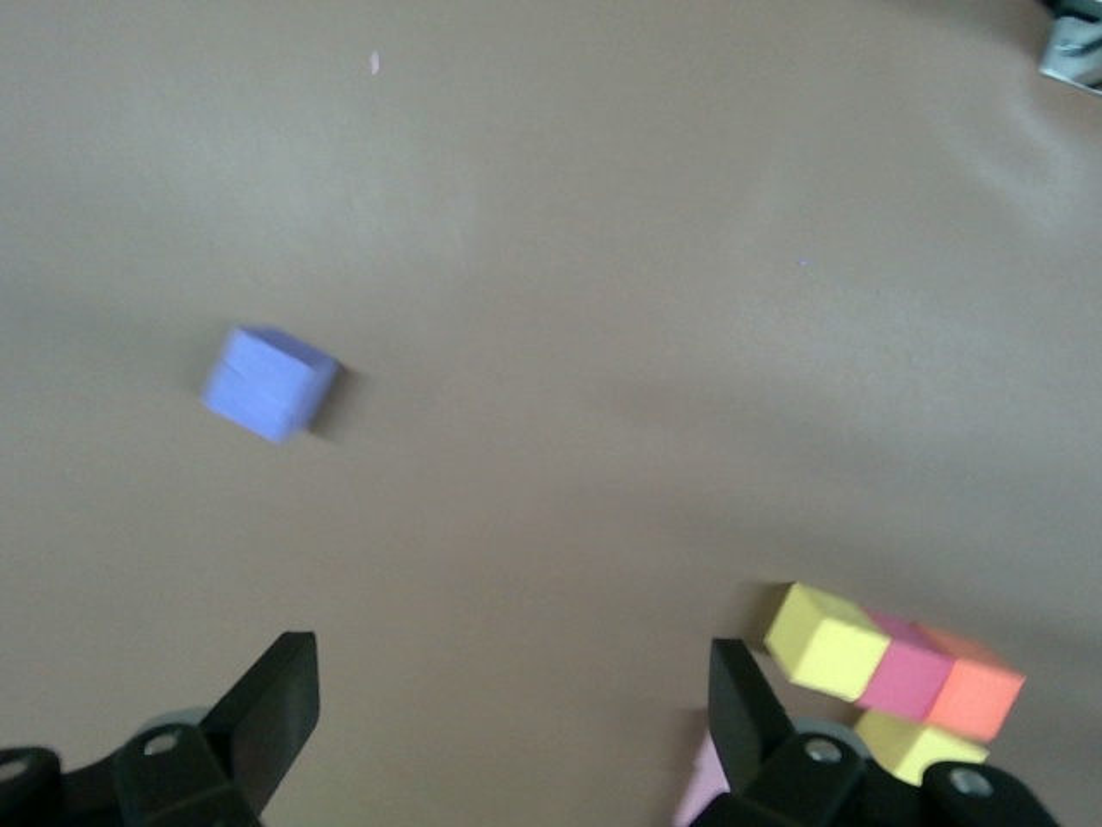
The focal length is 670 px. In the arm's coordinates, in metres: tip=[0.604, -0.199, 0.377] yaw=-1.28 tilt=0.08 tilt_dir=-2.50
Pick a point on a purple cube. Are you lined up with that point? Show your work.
Purple cube: pixel (269, 379)
Going straight down, the gripper lands at: (530, 421)
Offset right in the image ≈ -0.183 m
Offset up in the image ≈ 0.043 m
Image right, in the arm's axes = (cos(yaw), sin(yaw)) = (cos(-1.28), sin(-1.28)) = (0.287, -0.958)
Image up, in the arm's axes = (-sin(yaw), cos(yaw)) = (0.958, 0.287)
Move = offset right * image right + offset up * image up = -0.183 * (0.287, -0.958) + 0.043 * (0.958, 0.287) = (-0.011, 0.188) m
Goal = tip + move = (0.604, -0.199) + (-0.011, 0.188) = (0.593, -0.011) m
Length of the move = sqrt((-0.011)^2 + 0.188^2) = 0.188 m
Lined up (within 0.02 m)? 0.188 >= 0.02, so no
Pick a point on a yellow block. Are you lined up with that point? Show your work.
Yellow block: pixel (823, 641)
Going straight down, the gripper lands at: (530, 421)
Offset right in the image ≈ 0.223 m
Offset up in the image ≈ -0.166 m
Image right, in the arm's axes = (cos(yaw), sin(yaw)) = (cos(-1.28), sin(-1.28)) = (0.287, -0.958)
Image up, in the arm's axes = (-sin(yaw), cos(yaw)) = (0.958, 0.287)
Move = offset right * image right + offset up * image up = 0.223 * (0.287, -0.958) + (-0.166) * (0.958, 0.287) = (-0.095, -0.261) m
Goal = tip + move = (0.604, -0.199) + (-0.095, -0.261) = (0.509, -0.460) m
Length of the move = sqrt((-0.095)^2 + (-0.261)^2) = 0.278 m
Lined up (within 0.02 m)? 0.278 >= 0.02, so no
